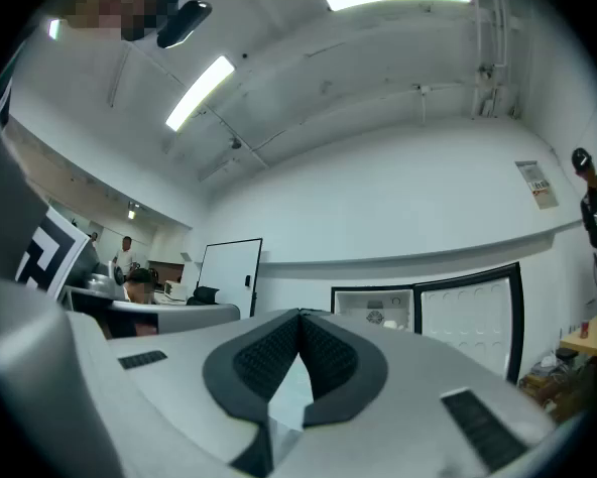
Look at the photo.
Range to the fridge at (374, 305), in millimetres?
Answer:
786 millimetres
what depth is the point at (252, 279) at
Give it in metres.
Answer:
1.471 metres
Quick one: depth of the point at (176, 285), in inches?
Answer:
84.1 inches
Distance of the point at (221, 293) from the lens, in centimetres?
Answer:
164.8 centimetres
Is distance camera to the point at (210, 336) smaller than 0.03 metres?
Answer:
No
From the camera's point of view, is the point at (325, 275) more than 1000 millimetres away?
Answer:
Yes
